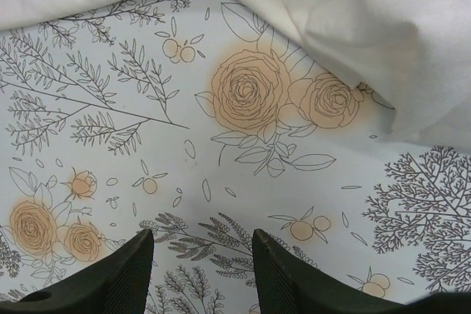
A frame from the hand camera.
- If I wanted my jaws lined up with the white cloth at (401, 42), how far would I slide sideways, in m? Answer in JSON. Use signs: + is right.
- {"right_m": 0.060}
